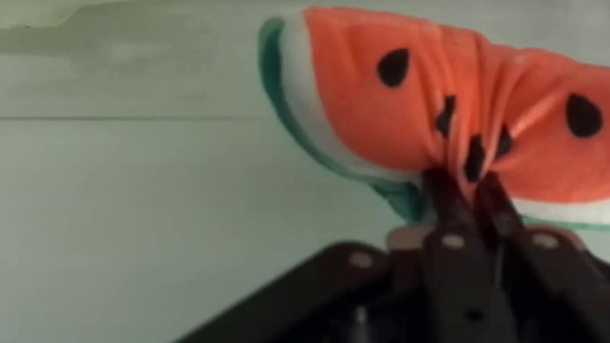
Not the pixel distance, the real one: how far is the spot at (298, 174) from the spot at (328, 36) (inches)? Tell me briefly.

Roughly 4.1in in a straight line.

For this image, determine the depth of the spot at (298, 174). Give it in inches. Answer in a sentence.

The depth is 10.0in.

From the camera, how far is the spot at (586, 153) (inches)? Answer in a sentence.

The spot at (586, 153) sits about 5.8in away.

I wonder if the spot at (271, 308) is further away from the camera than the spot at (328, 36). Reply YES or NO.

NO.

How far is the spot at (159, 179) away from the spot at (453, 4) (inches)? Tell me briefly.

Close to 5.4in.

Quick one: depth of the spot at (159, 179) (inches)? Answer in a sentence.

The spot at (159, 179) sits about 10.4in away.

